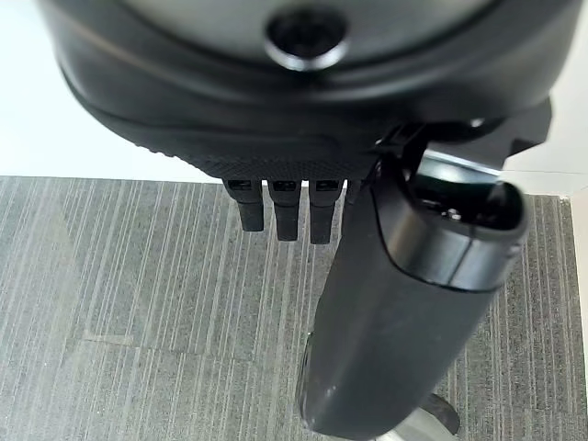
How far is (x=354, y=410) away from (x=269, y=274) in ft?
1.754

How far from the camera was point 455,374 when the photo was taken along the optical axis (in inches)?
21.46

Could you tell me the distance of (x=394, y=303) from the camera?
67mm

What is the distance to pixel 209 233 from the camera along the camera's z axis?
645mm

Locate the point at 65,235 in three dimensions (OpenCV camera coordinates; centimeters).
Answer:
(-60.1, 1.0, 68.5)

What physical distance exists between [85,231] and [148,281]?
219 mm

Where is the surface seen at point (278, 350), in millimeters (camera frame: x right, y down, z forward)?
(-63, 247, 580)

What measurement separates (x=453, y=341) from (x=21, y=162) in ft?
3.431

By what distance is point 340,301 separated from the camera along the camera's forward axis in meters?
0.080

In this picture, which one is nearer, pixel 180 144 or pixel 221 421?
pixel 180 144

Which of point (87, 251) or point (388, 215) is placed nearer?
point (388, 215)

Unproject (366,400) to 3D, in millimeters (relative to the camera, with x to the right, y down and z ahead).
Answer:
(17, 52, 86)

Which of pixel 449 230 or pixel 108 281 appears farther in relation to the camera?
pixel 108 281

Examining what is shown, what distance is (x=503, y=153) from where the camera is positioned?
61 mm

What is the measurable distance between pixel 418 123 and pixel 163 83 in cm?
5.0

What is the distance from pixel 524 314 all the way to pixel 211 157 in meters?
0.687

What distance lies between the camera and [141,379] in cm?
59.0

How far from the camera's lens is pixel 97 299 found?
2.088 feet

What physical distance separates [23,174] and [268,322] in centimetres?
81.9

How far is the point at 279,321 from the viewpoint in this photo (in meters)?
0.591

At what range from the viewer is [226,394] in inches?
22.44
